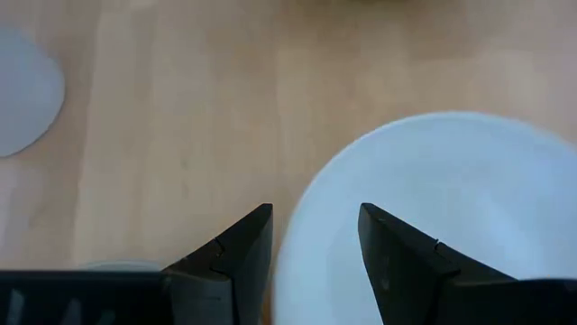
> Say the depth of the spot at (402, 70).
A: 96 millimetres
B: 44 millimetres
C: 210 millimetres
C: 210 millimetres
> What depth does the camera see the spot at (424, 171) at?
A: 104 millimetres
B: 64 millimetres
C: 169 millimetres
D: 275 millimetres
C: 169 millimetres
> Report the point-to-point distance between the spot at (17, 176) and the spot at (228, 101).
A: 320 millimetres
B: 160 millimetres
B: 160 millimetres
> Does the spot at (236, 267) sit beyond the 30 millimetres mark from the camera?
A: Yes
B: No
A: Yes
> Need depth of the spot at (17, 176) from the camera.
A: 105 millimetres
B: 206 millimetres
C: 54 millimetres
B: 206 millimetres
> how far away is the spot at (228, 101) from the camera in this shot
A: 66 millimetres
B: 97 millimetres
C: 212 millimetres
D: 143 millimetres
C: 212 millimetres
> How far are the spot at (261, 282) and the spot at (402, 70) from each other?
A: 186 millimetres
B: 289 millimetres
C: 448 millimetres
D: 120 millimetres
A: 186 millimetres
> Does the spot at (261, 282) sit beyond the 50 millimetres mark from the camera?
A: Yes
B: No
A: Yes
